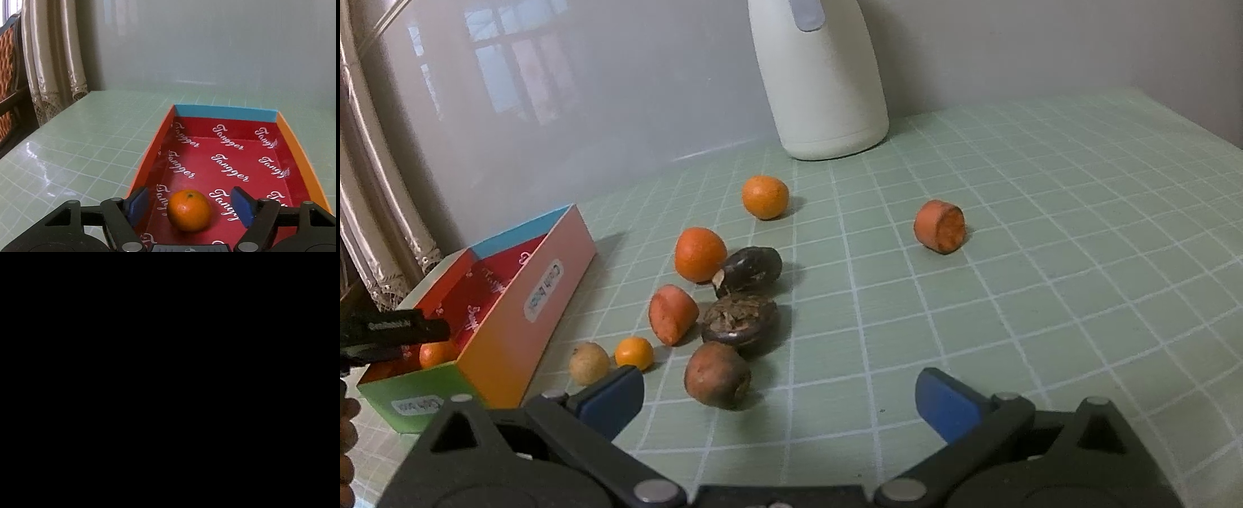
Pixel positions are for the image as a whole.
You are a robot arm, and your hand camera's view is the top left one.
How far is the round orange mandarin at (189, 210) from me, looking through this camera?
around 6.4 in

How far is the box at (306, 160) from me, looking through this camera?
around 7.1 in

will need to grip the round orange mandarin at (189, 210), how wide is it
around 1.6 in

